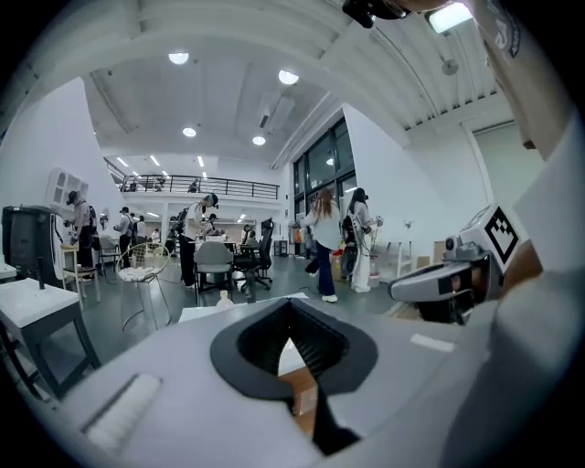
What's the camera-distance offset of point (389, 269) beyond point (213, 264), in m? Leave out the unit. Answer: 0.63
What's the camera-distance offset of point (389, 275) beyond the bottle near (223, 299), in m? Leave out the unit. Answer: 1.60
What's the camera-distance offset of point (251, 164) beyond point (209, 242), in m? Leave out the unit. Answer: 4.94
